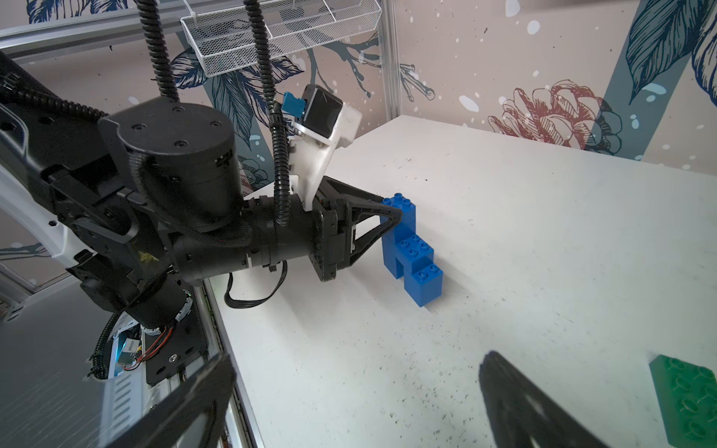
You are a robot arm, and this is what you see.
**Question:** Need depth of the point at (x=563, y=161) from the camera. Round it. Write numbers in words.
**Answer:** fifty centimetres

**Question:** In this image, is the structure at (x=421, y=269) over 50 centimetres away from the camera?
**Answer:** nope

**Question:** Does the point at (x=439, y=149) lie beyond 28 centimetres of the camera?
**Answer:** yep

